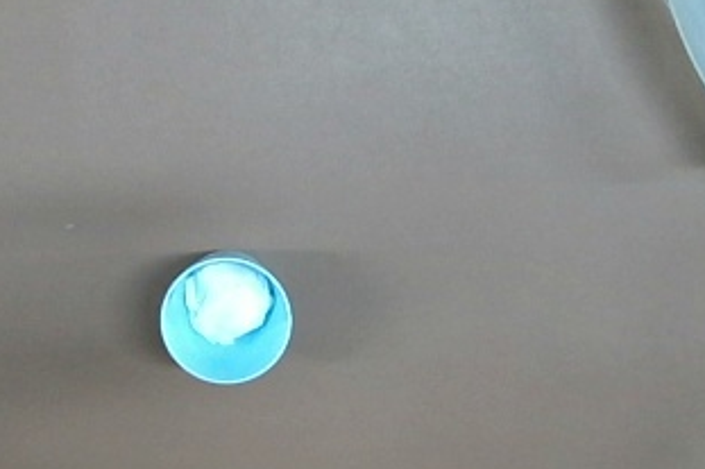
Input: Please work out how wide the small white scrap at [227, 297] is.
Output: about 5.6 centimetres
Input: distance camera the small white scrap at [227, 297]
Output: about 58.9 centimetres
